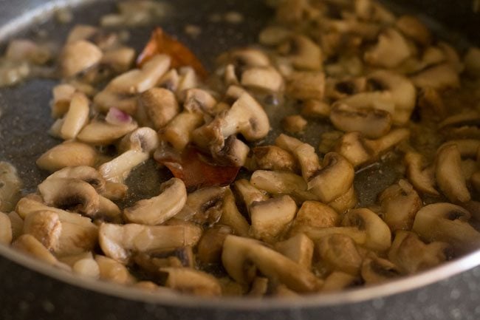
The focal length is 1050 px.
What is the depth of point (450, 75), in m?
0.456
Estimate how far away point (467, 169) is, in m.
0.413
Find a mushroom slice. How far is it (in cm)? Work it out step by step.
Location: (144, 239)
Edge pixels: (99, 242), (201, 233)
Size in the image = √((201 − 99)² + (242 − 233)²) = 102 px
Real size ≈ 3.6 cm
Depth = focal length × real size / size in the image = 1050 × 3.6 / 102 = 37.1 cm
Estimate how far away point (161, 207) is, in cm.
38.3
